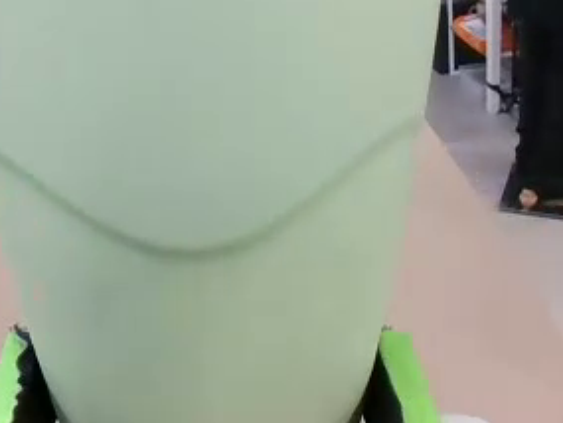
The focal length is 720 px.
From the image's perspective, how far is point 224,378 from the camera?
0.10m

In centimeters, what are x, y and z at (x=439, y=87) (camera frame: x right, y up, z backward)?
(71.2, 54.1, -312.3)

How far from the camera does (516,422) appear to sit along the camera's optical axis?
0.35 meters

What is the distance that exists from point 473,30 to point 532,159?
3.272 ft

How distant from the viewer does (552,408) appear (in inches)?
14.01

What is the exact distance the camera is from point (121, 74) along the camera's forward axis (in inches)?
2.75

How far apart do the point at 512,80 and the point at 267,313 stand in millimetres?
2896

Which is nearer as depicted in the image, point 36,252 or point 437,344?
point 36,252

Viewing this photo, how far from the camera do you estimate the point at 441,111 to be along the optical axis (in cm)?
289.2

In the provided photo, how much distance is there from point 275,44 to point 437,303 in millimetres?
396

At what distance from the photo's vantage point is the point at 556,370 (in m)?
0.38

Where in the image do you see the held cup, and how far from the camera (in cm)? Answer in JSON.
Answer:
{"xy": [194, 143], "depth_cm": 7.5}

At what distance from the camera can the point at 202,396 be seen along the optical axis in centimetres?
10.1

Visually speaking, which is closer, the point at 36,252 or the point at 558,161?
the point at 36,252

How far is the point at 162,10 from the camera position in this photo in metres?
0.07

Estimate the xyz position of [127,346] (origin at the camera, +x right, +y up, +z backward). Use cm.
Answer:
(-2.1, -1.9, -9.5)

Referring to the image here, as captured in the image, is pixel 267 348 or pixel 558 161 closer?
pixel 267 348
